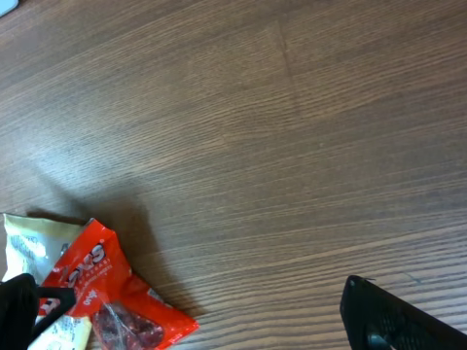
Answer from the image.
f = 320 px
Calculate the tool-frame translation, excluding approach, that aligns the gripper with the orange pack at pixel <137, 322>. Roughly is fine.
left 5 centimeters; down 18 centimeters
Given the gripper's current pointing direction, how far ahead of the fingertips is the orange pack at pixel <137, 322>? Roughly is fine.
14 centimeters
